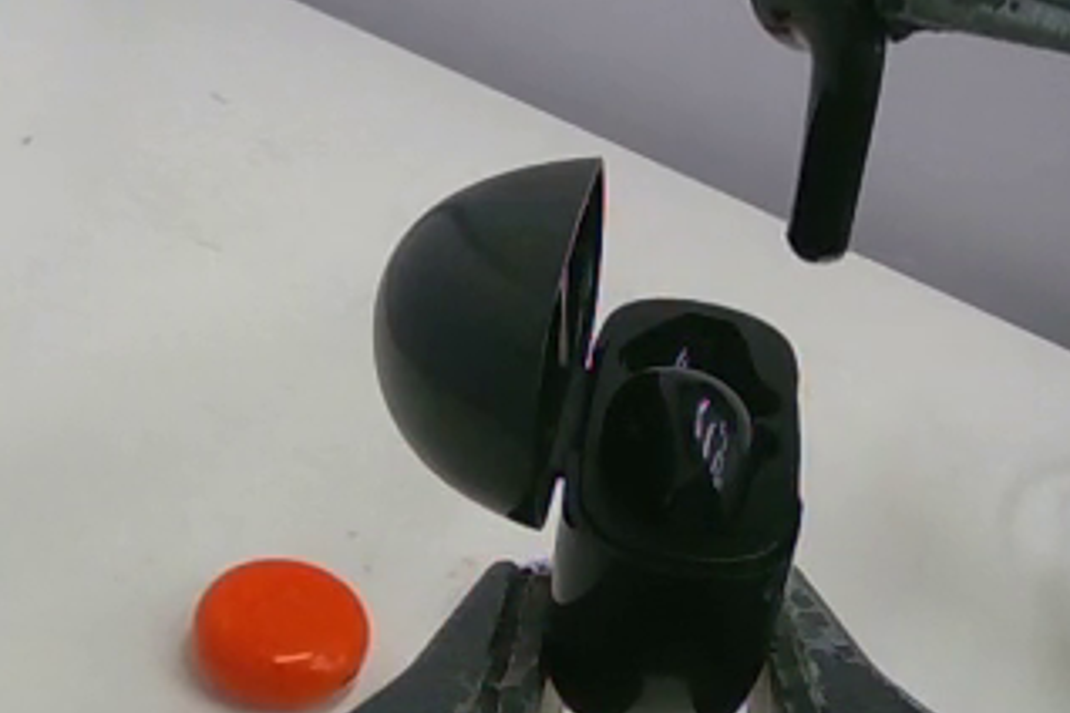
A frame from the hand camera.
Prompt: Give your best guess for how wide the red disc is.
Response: 48 mm.

